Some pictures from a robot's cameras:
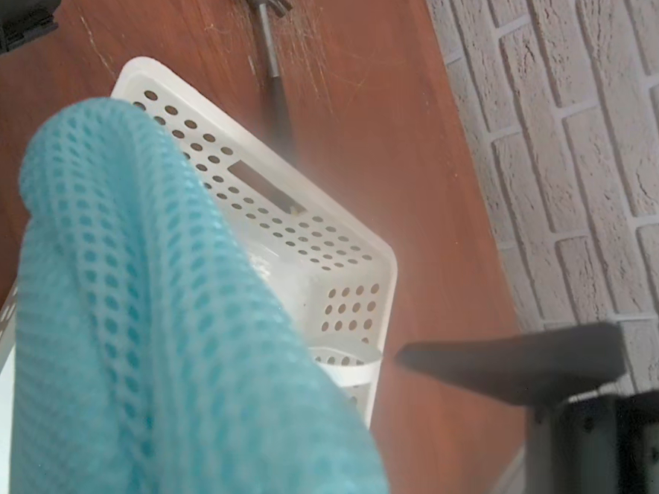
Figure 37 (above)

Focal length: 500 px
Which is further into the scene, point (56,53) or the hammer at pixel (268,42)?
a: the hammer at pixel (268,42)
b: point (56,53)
a
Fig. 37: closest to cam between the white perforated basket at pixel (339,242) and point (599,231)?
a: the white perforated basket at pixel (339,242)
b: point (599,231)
a
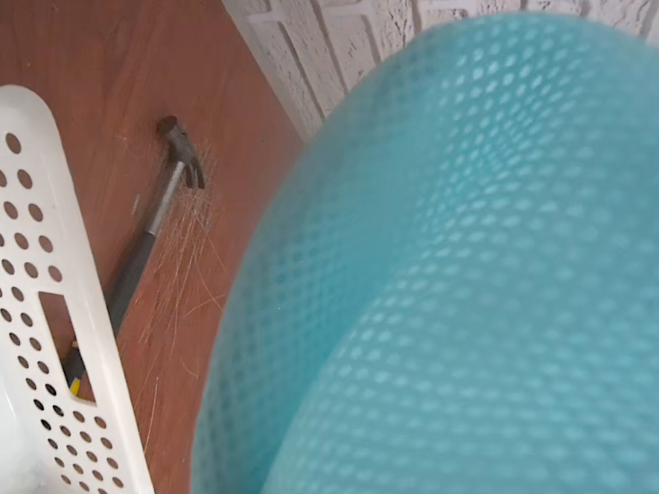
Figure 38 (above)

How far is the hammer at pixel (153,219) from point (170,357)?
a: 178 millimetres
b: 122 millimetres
b
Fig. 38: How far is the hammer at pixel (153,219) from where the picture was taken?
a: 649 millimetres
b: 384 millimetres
b
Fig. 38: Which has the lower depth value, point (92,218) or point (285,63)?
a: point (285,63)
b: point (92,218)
b
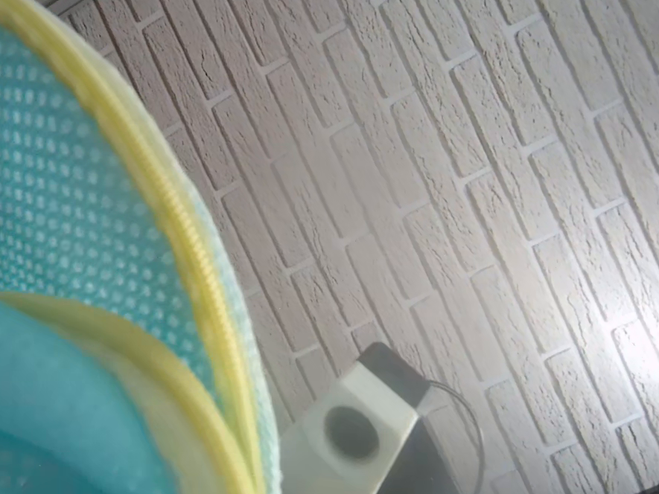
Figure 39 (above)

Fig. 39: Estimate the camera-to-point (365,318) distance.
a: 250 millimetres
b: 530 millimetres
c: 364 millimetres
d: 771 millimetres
d
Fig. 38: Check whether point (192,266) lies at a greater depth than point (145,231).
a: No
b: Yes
b
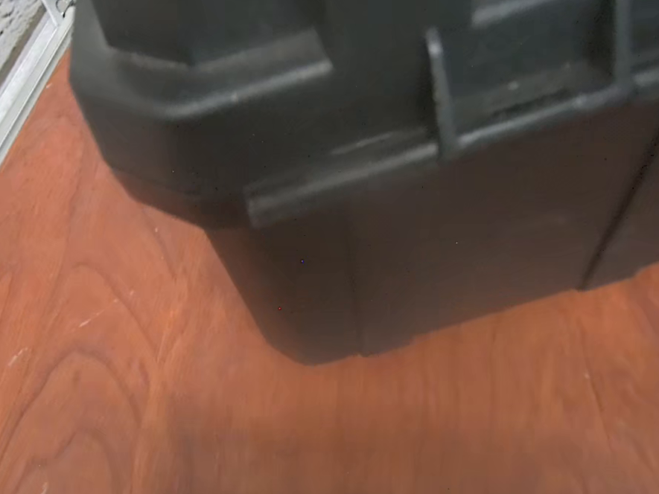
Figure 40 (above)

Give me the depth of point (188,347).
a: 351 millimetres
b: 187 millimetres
b
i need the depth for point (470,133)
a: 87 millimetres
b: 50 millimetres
a
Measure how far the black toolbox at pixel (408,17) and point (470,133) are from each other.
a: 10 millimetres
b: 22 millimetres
b
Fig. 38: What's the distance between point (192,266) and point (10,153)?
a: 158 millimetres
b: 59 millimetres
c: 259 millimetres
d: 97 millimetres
c
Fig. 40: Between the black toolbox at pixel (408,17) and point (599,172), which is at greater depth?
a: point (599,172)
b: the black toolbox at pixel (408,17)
a
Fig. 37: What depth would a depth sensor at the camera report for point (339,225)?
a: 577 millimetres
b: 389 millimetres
b
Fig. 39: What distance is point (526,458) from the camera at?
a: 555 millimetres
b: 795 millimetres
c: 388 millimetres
b
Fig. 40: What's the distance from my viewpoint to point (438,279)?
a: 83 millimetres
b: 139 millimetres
b
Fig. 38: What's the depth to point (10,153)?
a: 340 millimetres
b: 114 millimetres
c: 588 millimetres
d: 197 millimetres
d
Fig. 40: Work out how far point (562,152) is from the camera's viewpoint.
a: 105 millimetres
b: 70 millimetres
a
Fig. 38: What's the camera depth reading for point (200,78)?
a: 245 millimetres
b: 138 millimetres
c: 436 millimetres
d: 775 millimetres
c
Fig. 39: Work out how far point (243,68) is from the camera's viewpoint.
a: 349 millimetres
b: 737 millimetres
b
